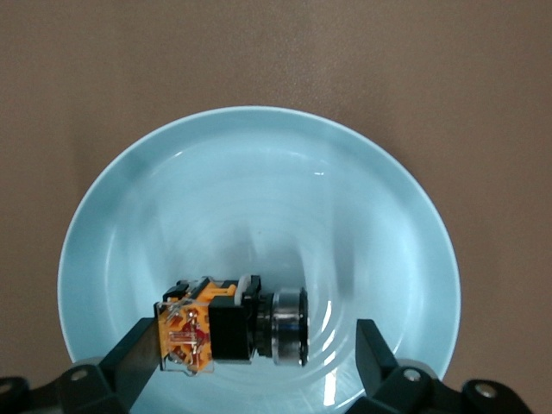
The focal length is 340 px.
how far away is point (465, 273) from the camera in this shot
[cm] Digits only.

17.3

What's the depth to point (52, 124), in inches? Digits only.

6.5

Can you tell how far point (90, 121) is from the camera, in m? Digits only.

0.165

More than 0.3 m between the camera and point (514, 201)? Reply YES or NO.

NO

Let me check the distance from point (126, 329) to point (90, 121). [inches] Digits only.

4.3

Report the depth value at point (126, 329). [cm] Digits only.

17.7

